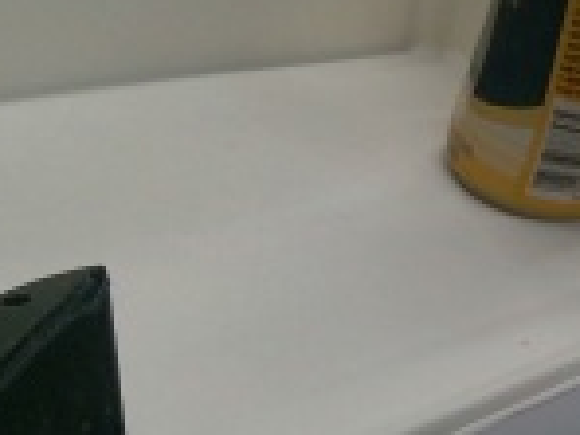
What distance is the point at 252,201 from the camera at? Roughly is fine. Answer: approx. 26 cm
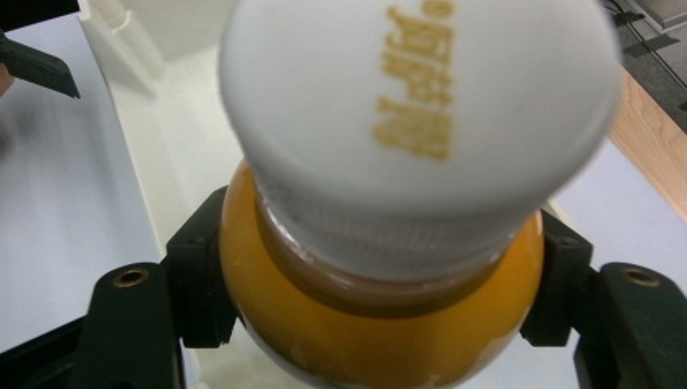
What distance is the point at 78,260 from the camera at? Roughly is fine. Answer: approx. 25 cm
